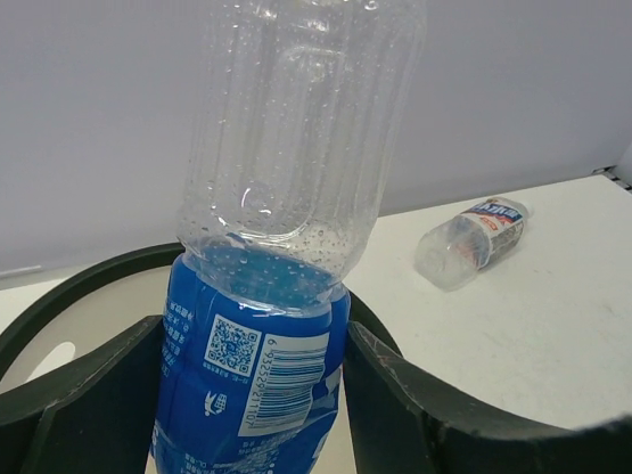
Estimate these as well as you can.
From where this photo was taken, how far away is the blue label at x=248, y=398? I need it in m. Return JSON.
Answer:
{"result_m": 0.123}
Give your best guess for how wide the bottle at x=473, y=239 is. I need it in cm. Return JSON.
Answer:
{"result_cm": 7.5}
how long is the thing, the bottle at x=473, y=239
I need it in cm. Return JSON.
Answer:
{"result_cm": 17.0}
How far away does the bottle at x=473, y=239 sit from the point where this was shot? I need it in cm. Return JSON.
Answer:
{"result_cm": 56.7}
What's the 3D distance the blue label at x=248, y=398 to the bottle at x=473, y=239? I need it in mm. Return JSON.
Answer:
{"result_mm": 524}
